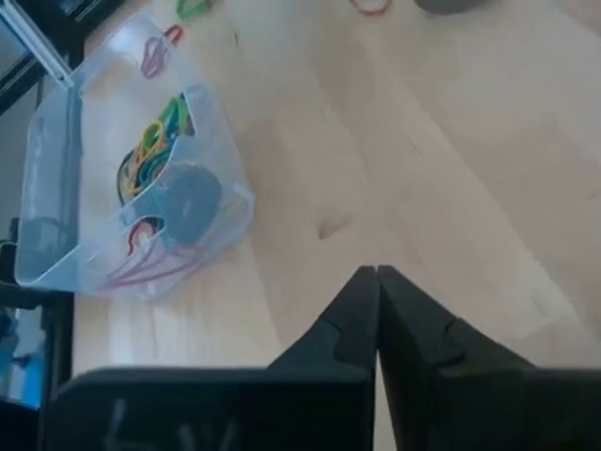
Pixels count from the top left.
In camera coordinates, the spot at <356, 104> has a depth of 27.7 centimeters.
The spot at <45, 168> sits 35.7 centimeters from the camera.
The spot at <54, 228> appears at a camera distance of 34.1 centimeters.
